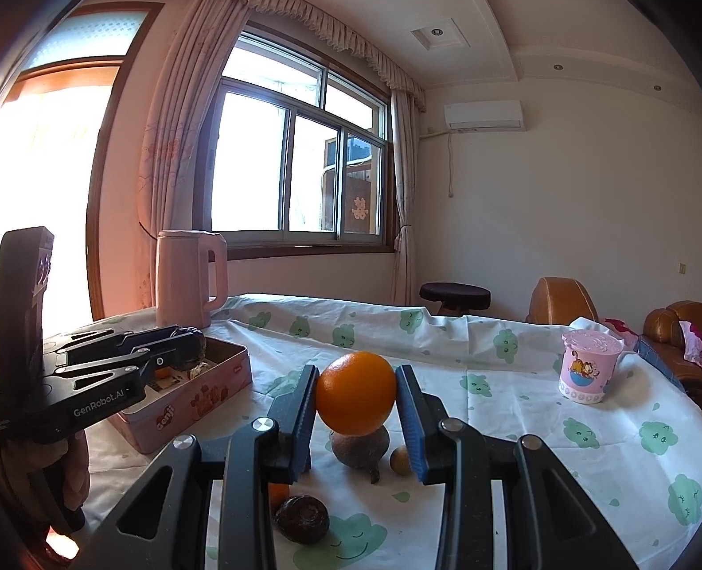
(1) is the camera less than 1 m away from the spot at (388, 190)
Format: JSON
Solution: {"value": false}
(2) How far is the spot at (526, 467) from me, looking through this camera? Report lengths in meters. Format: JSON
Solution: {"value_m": 0.047}
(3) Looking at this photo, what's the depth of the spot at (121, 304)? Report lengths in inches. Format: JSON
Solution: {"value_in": 34.9}
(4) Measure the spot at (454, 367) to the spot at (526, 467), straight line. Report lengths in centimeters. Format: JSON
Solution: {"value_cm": 37.3}
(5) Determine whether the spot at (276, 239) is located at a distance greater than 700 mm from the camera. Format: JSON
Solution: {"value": true}
